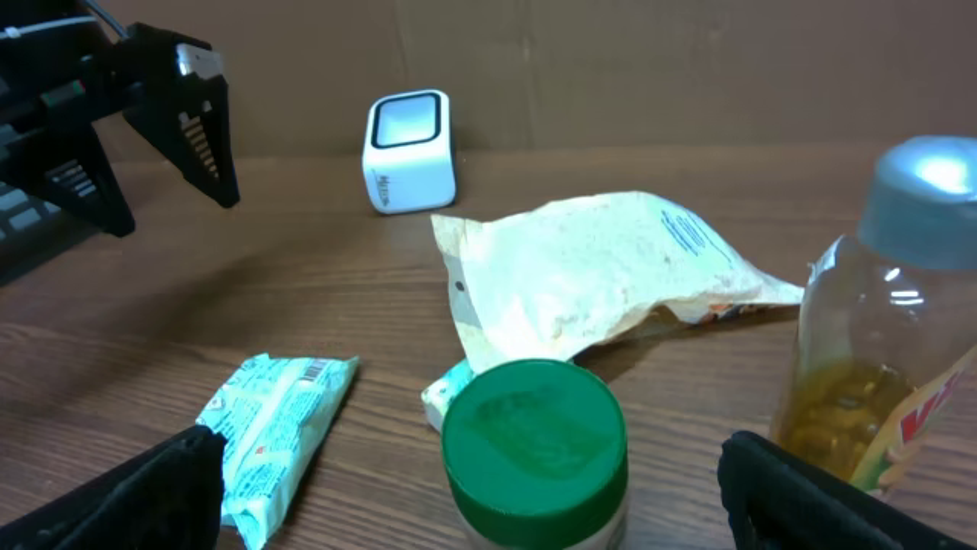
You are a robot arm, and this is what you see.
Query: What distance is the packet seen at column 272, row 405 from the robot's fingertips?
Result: About 0.228 m.
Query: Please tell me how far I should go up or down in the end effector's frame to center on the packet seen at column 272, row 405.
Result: Down: 0.116 m.
